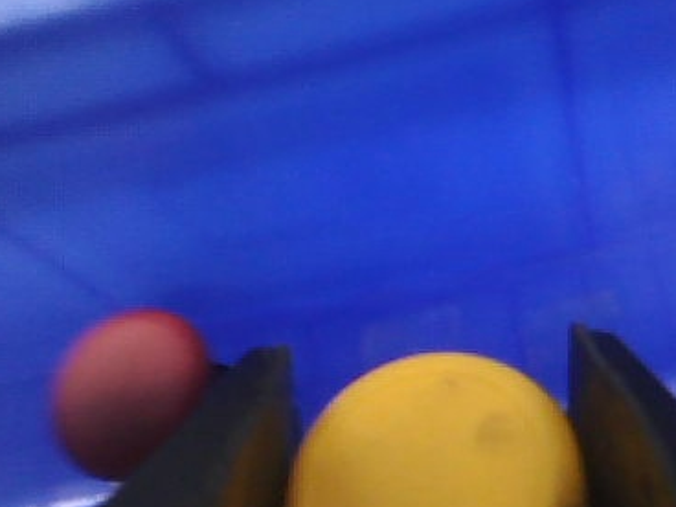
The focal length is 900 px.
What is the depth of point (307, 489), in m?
0.094
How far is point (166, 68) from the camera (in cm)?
17.8
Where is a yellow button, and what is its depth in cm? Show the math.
Position in the image: (438, 485)
Opposite edges: (291, 487), (585, 487)
Size in pixels = 585 - 291 = 294 px
True size ~ 3.1 cm
Depth = focal length * true size / size in pixels = 900 * 3.1 / 294 = 9.5 cm
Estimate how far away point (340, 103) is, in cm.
19.6
